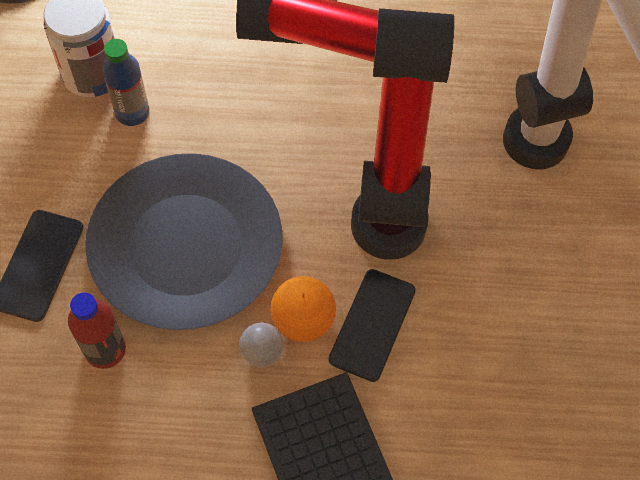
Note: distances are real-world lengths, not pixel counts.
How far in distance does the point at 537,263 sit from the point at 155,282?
516 millimetres

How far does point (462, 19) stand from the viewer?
1.58 metres

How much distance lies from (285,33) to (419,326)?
417 mm

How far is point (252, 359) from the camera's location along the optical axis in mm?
1292

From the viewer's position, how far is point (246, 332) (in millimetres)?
1300

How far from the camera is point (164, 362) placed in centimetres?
133.0

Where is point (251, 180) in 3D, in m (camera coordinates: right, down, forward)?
(-0.095, -0.082, 1.426)

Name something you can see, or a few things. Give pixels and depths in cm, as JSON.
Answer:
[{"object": "jar", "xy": [79, 43], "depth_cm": 139.2}, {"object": "phone", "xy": [38, 265], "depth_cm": 137.8}]

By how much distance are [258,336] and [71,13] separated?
510mm

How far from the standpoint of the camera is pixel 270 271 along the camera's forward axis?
1.37 meters

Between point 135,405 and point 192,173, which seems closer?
point 135,405

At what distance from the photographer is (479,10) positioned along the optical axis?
1590 mm

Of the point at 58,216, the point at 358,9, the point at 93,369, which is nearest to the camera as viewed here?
the point at 358,9

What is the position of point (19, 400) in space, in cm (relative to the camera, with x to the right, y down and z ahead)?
(-38.0, 20.3, 130.5)

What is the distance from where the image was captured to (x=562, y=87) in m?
1.33

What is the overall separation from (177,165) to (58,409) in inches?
14.58

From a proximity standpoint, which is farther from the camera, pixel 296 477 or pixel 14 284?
pixel 14 284

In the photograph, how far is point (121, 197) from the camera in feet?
4.65
